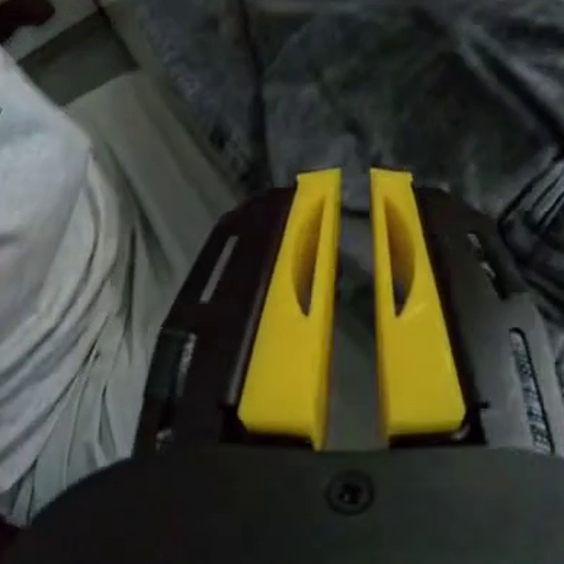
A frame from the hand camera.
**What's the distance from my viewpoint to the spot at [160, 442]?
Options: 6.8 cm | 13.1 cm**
6.8 cm

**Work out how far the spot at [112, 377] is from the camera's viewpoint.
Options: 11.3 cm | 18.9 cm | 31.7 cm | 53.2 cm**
53.2 cm

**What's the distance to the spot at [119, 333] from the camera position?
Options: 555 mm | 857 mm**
555 mm

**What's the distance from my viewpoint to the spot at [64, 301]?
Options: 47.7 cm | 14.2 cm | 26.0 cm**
47.7 cm

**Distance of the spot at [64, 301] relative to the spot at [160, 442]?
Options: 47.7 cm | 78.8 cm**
47.7 cm

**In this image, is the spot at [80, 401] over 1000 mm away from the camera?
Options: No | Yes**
No

